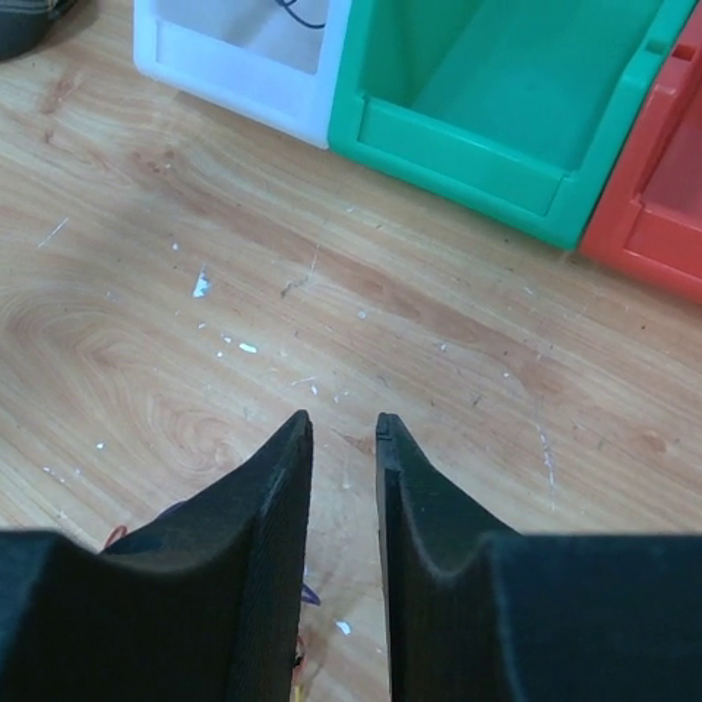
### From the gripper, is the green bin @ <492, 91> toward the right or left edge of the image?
right

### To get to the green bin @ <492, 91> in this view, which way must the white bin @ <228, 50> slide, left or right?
right

